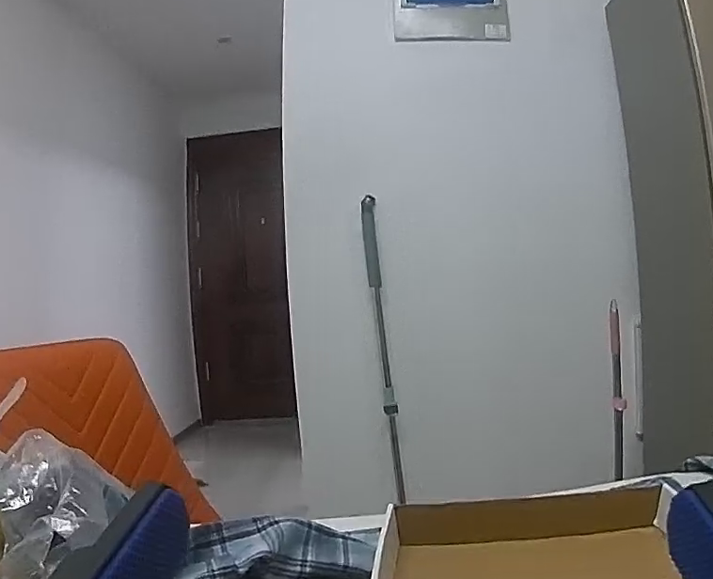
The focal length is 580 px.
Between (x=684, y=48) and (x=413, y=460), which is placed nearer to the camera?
(x=684, y=48)

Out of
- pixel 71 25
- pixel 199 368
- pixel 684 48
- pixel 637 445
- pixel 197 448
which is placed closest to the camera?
pixel 684 48

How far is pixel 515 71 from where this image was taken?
1.500 m

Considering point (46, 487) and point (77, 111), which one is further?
point (77, 111)

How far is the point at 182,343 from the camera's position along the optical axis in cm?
403.4

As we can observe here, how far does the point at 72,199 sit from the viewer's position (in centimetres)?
262.6

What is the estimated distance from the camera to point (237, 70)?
145.47 inches

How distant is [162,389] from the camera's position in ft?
11.832

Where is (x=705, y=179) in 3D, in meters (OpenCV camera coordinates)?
(0.710, -0.240, 1.023)

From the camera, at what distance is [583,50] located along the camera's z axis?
1.483 m

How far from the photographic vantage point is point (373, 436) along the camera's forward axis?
1512mm

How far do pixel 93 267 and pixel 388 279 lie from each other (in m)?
1.972

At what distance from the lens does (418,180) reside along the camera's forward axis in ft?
4.981

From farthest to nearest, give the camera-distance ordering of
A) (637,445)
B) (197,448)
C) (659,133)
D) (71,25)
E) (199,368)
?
(199,368) > (197,448) > (71,25) > (637,445) > (659,133)

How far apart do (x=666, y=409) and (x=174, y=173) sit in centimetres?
371.4

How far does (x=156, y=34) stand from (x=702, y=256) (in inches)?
119.20

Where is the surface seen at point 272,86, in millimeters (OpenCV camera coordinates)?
(-660, -1524, 4158)

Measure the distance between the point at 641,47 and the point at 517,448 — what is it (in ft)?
3.679

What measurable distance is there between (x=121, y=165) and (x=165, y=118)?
33.00 inches

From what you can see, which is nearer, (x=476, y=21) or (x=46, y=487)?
(x=46, y=487)

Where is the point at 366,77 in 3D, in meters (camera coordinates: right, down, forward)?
(0.017, -0.587, 1.530)

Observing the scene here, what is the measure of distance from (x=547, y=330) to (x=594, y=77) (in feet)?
2.444

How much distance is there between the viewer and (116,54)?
3045mm
